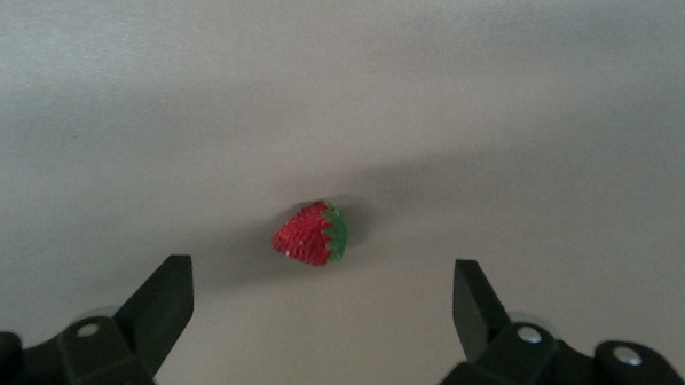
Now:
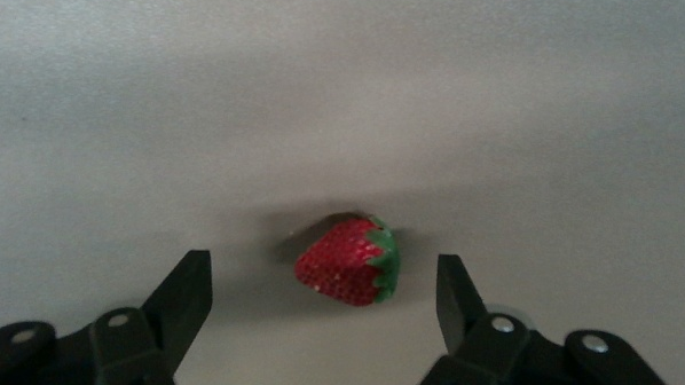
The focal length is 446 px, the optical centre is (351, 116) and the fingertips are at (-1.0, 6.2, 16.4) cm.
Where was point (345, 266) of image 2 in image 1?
[306, 236]
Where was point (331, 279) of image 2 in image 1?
[297, 246]
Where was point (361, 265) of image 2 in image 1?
[317, 235]
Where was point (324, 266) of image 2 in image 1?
[292, 237]
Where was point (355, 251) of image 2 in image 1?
[314, 225]
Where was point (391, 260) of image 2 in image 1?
[338, 230]
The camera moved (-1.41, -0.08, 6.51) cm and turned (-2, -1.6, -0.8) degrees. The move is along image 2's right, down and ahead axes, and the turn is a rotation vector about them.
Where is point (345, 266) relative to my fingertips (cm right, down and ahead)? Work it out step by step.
Match in image 1: (306, 236)
Lens distortion: small
With the camera's turn undone = (306, 236) rotated by (2, 1.6, 0.8) degrees = (317, 219)
Parallax in y = 219 - 266 = -47 px
Pixels from centre = 219 - 116 = 103 px
Depth = (focal length * move down - pixels from centre * move ahead) / parallax = (446 * (-0.08) - 103 * 6.51) / (-47) = (-35.68 - 670.53) / (-47) = -706.21 / (-47) = 15.0 cm
Right of the camera = (x - centre x) * depth / focal length = (345 - 351) * 15.0 / 446 = -0.2 cm
Down from the camera = (y - centre y) * depth / focal length = (266 - 116) * 15.0 / 446 = 5.0 cm
Offset = (right, down, depth) - fingertips = (-0.2, 5.0, 15.0) - (-1.0, 6.2, 16.4) = (0.8, -1.2, -1.4) cm
Between the fingers? maybe
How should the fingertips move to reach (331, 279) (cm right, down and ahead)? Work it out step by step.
Match in image 1: (297, 246)
Lens distortion: small
With the camera's turn undone = (297, 246) rotated by (2, 1.6, 0.8) degrees = (308, 228)
Parallax in y = 228 - 279 = -51 px
Pixels from centre = 228 - 116 = 112 px
Depth = (focal length * move down - pixels from centre * move ahead) / parallax = (446 * (-0.08) - 112 * 6.51) / (-51) = (-35.68 - 729.12) / (-51) = -764.8 / (-51) = 15.0 cm
Right of the camera = (x - centre x) * depth / focal length = (331 - 351) * 15.0 / 446 = -0.7 cm
Down from the camera = (y - centre y) * depth / focal length = (279 - 116) * 15.0 / 446 = 5.5 cm
Offset = (right, down, depth) - fingertips = (-0.7, 5.5, 15.0) - (-1.0, 6.2, 16.4) = (0.3, -0.7, -1.4) cm
Between the fingers? yes
